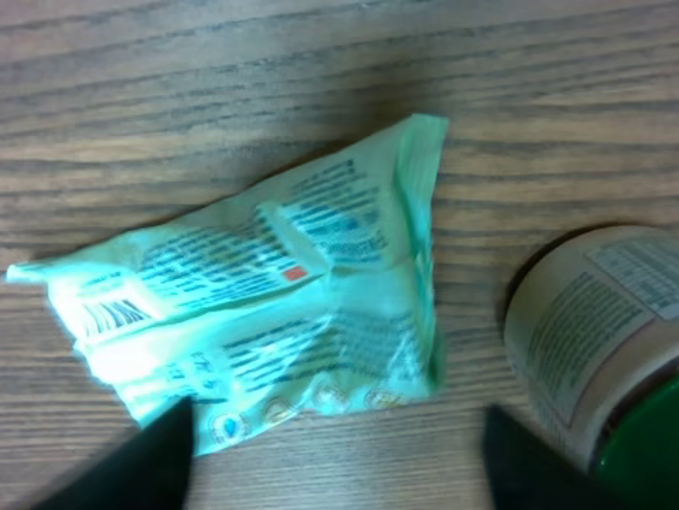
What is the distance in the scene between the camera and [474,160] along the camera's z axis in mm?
132

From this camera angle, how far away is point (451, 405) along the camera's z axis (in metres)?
0.169

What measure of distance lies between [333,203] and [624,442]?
7.8 centimetres

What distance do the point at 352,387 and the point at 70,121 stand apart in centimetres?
10.8

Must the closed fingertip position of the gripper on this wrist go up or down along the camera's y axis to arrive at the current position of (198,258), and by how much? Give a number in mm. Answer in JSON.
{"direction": "up", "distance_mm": 34}

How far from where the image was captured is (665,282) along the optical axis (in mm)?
103

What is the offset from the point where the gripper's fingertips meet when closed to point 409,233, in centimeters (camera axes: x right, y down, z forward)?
(1.6, -4.0, 1.4)

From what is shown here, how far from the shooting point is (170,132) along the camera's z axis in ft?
0.422

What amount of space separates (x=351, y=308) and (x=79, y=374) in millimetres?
109

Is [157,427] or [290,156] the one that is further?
[290,156]

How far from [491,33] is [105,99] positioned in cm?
10.5

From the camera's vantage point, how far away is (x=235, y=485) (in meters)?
0.185

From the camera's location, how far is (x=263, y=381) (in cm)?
13.4

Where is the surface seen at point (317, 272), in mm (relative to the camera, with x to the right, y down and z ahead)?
(-6, 4, 117)

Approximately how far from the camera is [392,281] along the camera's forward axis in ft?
0.356

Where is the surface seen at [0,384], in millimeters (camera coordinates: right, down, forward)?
(-121, 46, 164)

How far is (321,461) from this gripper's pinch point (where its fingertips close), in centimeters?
9.7

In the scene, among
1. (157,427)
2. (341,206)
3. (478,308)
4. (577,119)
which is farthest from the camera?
(478,308)

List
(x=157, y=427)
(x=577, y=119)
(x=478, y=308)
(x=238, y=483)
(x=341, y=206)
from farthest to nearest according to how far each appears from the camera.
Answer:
(x=238, y=483) > (x=478, y=308) > (x=577, y=119) > (x=341, y=206) > (x=157, y=427)

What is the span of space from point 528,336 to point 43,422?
17.4 centimetres

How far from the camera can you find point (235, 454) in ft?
0.586

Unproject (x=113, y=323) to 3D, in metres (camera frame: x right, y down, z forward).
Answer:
(-0.064, 0.020, 0.131)

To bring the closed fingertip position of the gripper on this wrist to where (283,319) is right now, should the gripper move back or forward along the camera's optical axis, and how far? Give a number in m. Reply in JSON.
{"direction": "forward", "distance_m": 0.031}

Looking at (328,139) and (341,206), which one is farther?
(328,139)

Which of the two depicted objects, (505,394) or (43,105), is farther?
(505,394)

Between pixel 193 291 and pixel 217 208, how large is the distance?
0.025 m

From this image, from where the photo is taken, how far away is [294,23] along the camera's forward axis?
11.8 centimetres
